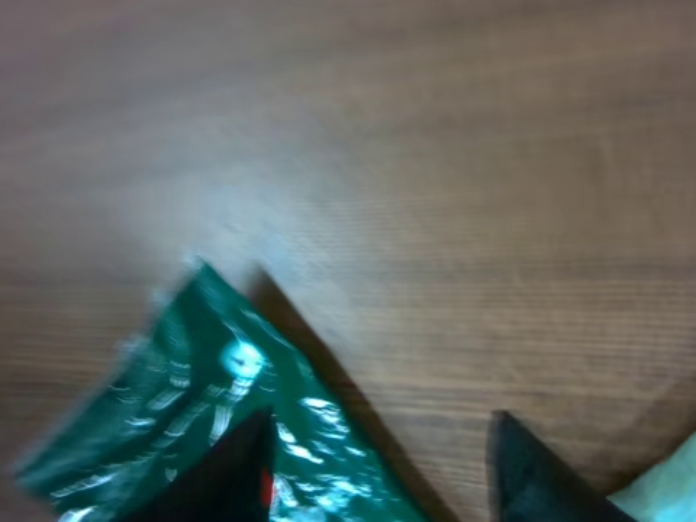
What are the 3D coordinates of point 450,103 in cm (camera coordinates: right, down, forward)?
(4.3, -6.5, 19.3)

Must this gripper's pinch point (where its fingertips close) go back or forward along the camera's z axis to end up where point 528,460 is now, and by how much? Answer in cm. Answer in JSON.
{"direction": "back", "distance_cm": 2.6}

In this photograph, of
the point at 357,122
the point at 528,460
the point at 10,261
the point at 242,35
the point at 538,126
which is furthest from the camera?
the point at 10,261

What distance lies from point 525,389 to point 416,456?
4.8 centimetres

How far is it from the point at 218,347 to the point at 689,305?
17.6cm

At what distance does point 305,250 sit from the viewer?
0.683 feet

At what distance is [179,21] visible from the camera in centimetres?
25.5

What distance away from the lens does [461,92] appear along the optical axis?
19.1 cm

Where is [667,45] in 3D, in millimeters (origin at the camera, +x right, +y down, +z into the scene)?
(119, -80, 165)

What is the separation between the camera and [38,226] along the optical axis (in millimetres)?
272

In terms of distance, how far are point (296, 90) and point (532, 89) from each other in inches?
4.17

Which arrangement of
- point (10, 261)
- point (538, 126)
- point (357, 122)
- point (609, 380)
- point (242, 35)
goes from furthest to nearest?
point (10, 261) → point (242, 35) → point (357, 122) → point (538, 126) → point (609, 380)

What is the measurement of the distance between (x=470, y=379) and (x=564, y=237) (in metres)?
0.064

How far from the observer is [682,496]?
5.26 inches

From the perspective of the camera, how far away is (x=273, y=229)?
216 mm

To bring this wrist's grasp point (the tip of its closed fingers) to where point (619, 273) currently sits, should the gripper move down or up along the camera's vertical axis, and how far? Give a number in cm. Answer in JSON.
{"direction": "up", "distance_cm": 3.0}

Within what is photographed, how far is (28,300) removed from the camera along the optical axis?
26.6 cm

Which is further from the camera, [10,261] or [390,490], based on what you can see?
[10,261]

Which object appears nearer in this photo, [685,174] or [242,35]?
[685,174]

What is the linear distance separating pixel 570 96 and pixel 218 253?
166mm

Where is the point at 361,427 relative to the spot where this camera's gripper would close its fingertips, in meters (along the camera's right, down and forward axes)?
(-0.001, 0.031, 0.091)

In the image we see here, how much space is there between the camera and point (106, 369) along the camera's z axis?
23.9 centimetres

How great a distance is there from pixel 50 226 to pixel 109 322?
0.234 feet

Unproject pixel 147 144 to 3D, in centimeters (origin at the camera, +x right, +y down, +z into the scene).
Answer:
(-10.4, -6.1, 25.1)

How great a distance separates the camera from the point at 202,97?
0.242 m

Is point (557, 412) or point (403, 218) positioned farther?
point (403, 218)

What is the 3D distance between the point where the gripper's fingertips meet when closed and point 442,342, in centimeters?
9.0
